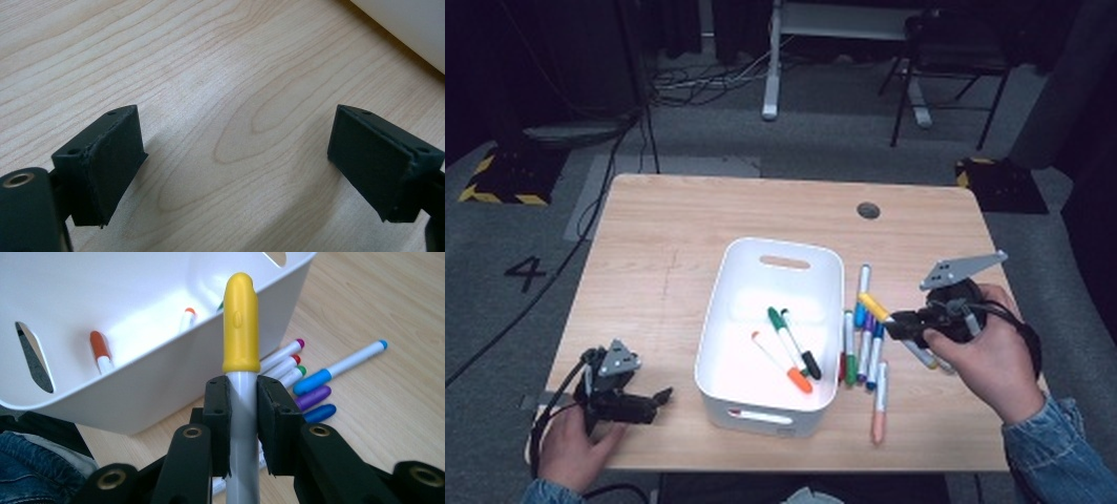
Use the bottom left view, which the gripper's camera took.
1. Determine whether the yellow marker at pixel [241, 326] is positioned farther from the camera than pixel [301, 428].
yes
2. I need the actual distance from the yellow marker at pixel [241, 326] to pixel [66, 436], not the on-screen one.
0.365 meters
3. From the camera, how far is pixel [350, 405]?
0.267 meters
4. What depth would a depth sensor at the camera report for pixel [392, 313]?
0.312 meters
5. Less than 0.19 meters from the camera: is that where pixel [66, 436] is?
no
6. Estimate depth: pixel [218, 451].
0.073 meters
